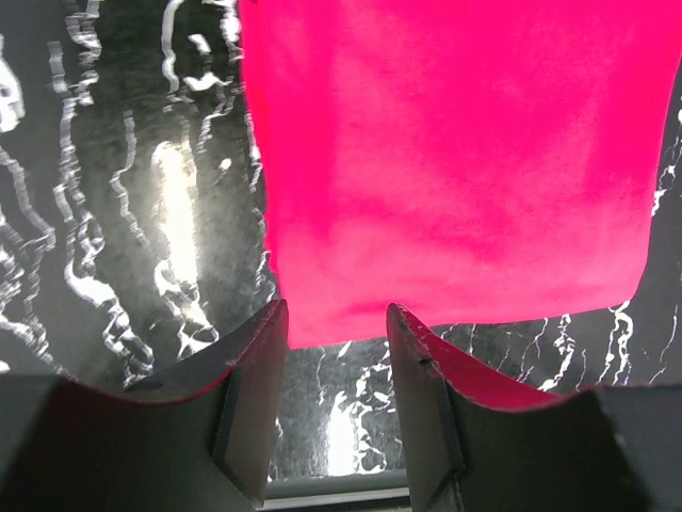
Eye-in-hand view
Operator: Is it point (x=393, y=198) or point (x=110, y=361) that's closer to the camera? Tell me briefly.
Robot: Point (x=393, y=198) is the nearer one.
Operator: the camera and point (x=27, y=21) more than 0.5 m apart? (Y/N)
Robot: N
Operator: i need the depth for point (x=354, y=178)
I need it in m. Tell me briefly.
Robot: Close to 0.237 m.
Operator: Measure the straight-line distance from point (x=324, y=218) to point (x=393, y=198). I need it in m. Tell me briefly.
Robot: About 0.042 m.
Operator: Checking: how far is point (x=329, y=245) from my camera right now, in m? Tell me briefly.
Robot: Around 0.251 m.
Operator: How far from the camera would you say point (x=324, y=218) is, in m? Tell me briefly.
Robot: About 0.243 m.
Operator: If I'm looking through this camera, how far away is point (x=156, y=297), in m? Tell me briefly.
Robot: I'd say 0.279 m.
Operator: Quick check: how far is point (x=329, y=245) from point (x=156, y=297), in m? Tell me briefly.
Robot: roughly 0.126 m
